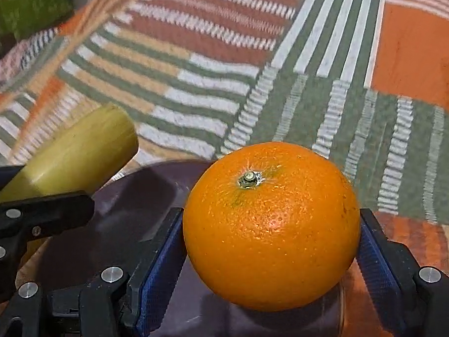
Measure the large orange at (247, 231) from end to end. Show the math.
Real span ~ 6.0 cm
Opposite edges: (185, 243), (358, 210)
Span in the image = sqrt((358 - 185)**2 + (243 - 210)**2) = 176 px
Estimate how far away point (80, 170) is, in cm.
12.8
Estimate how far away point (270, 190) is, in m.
0.095
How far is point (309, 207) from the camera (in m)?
0.092
